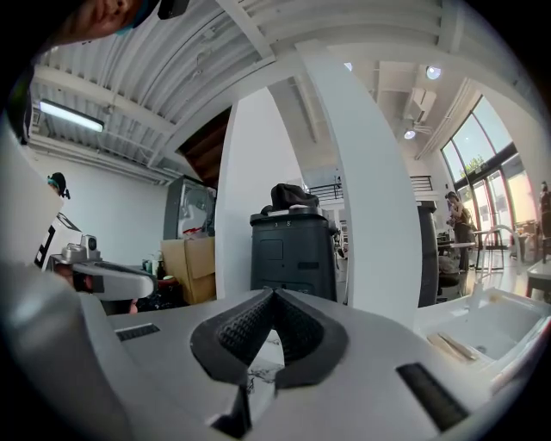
> Find the real distance, not the image one, between the spot at (204,215) and the spot at (215,177). I need it in meters.
0.94 m
> Find the real distance, not the image one, between the spot at (363,191) and the spot at (291,148). I need it in meters.
2.79 m
> Find the real distance, not the image one, between the spot at (230,144) and the spot at (262,145). I need it in meters.
0.60 m
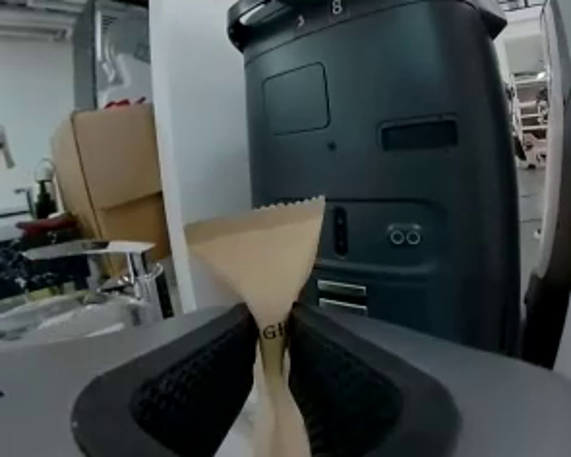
> Find the real distance, not the image one, between the spot at (233,318) and the spot at (122,210). I need it in meters.
0.74 m
> Find the real distance, not the image one, between the spot at (117,196) and the spot at (417,243). I need it in meters.
0.69 m
> Find the real distance, not the image one, between the spot at (157,301) and the spot at (126,115). I need it in meters.
0.65 m
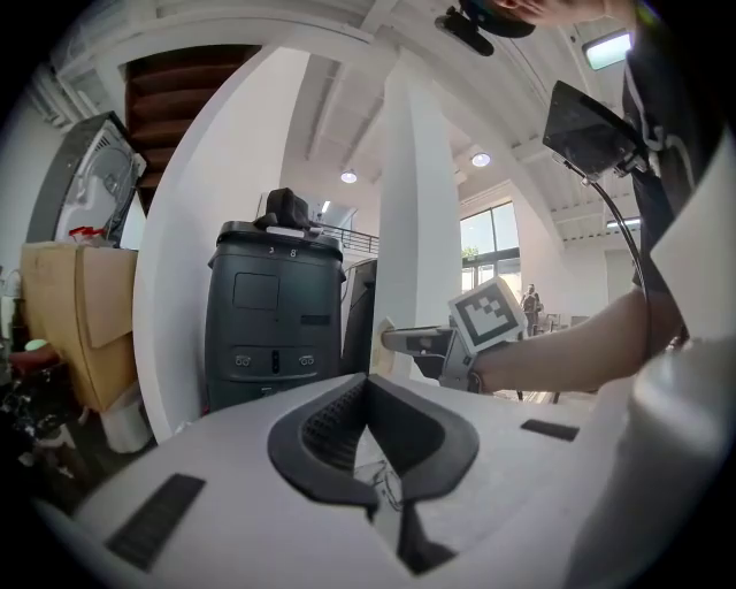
> Find the real distance, not the image one, between the spot at (495,315) and the spot at (327,335). I need it in meters.
0.61 m
> Find the real distance, not the image one, between the spot at (296,396) and the spot at (285,200). I need it in meters.
0.73 m
> Find the real distance, not the image one, between the spot at (332,173) and the spot at (224,391). I need it in meters.
6.63 m
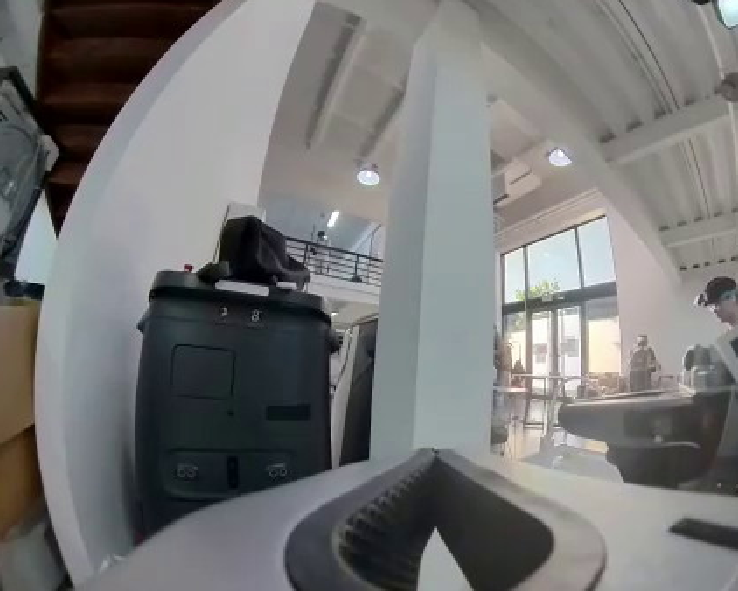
> Find the real distance, not the image one, between the spot at (291,111) and the spot at (298,165). I need it in meters.
1.17 m
> Find the real distance, not the image one, between the spot at (236,119) and the spot at (576,214). I need it in meters.
6.04 m
> Find the real distance, not the image one, between the spot at (387,450) and the spot at (336,264). I need it in meters.
5.93 m
